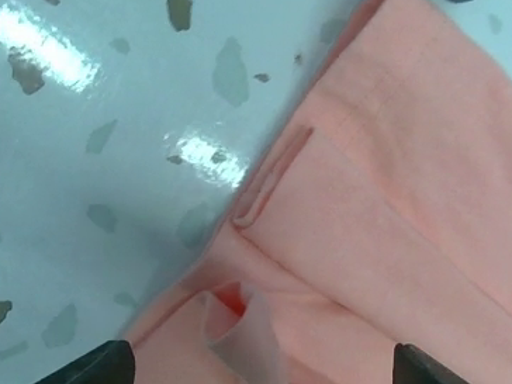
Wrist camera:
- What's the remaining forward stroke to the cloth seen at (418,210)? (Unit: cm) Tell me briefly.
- Close to 8.3 centimeters.
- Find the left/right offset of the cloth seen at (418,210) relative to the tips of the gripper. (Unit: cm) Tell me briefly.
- For the cloth seen at (418,210): 6.0 centimeters to the right.
